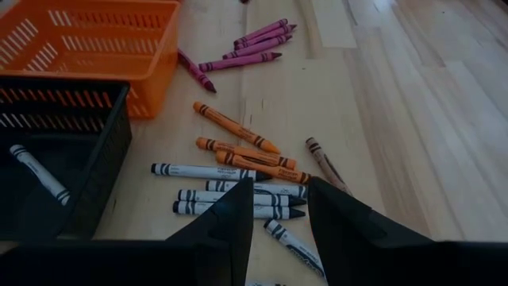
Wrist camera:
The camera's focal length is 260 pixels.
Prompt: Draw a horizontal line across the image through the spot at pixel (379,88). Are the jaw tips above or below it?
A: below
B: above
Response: A: below

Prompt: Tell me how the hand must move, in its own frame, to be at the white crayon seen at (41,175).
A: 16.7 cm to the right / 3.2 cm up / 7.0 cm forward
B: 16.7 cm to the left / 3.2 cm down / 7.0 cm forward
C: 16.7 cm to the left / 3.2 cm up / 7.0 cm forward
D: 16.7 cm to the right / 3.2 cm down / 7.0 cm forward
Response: B: 16.7 cm to the left / 3.2 cm down / 7.0 cm forward

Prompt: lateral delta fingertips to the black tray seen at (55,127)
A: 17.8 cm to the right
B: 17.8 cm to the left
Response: B: 17.8 cm to the left

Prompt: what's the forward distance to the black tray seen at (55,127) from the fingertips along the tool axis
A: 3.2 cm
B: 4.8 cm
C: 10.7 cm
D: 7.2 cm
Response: C: 10.7 cm

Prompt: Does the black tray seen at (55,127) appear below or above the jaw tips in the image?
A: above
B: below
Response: A: above

